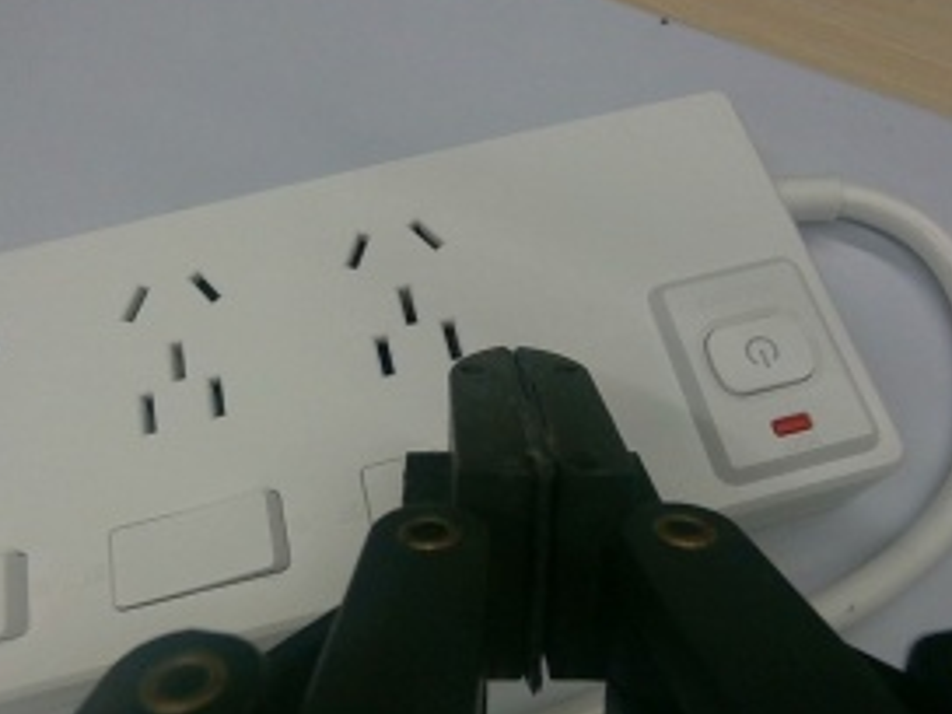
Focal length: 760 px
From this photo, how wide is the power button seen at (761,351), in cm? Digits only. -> 1.8
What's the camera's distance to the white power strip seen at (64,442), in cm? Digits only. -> 13.7
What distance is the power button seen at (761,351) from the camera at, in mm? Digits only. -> 134
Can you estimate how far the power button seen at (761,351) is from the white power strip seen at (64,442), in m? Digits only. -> 0.125
